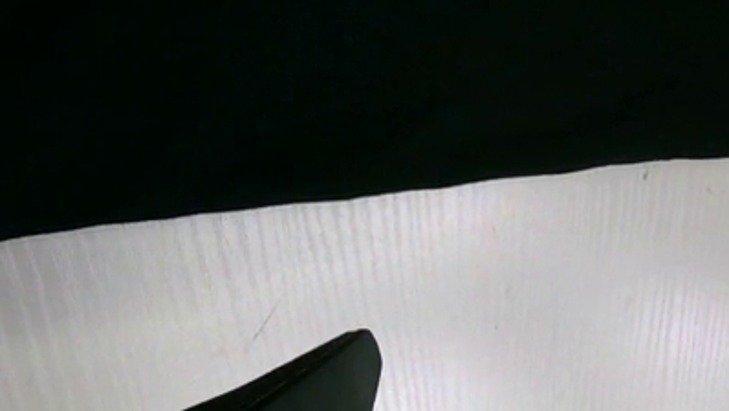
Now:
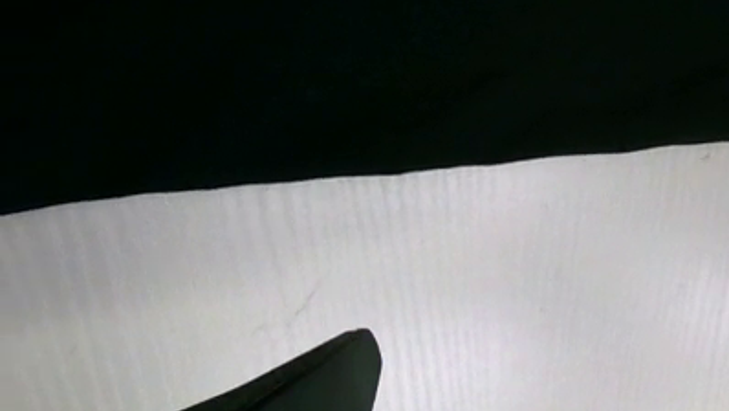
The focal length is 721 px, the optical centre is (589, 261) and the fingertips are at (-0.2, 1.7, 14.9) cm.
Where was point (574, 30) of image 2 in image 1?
[516, 57]
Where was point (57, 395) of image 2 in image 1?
out of view
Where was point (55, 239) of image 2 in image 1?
[12, 270]
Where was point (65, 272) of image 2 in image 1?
[21, 301]
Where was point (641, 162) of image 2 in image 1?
[583, 182]
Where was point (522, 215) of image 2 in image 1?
[471, 236]
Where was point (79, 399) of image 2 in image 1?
out of view
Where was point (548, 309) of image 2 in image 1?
[501, 326]
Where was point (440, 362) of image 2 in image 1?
[397, 381]
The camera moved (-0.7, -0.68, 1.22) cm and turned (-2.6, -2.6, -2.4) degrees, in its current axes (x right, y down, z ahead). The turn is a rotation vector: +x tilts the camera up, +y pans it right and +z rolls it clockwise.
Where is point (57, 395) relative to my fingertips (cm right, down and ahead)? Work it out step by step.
Same point in image 1: out of view, so can't triangulate
Depth by eye ~ 20.2 cm
Right of the camera ~ -15.1 cm
Down from the camera ~ 3.8 cm
Offset = (right, down, depth) - fingertips = (-15.1, 3.8, 20.2) - (-0.2, 1.7, 14.9) = (-14.9, 2.1, 5.3) cm
Between the fingers? no
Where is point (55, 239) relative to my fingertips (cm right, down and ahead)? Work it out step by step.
Same point in image 1: (12, 270)
Lens distortion: small
With the camera's turn undone = (12, 270) rotated by (2.6, 2.6, 2.4) degrees = (64, 215)
Shift in y = 215 - 239 = -24 px
Pixels from centre = 215 - 261 = -46 px
Depth = (focal length * move down - pixels from centre * move ahead) / shift = (721 * (-0.68) - (-46) * 1.22) / (-24) = (-490.28 - (-56.12)) / (-24) = -434.16 / (-24) = 18.1 cm
Right of the camera ~ -13.6 cm
Down from the camera ~ -0.6 cm
Offset = (right, down, depth) - fingertips = (-13.6, -0.6, 18.1) - (-0.2, 1.7, 14.9) = (-13.4, -2.3, 3.2) cm
Between the fingers? no
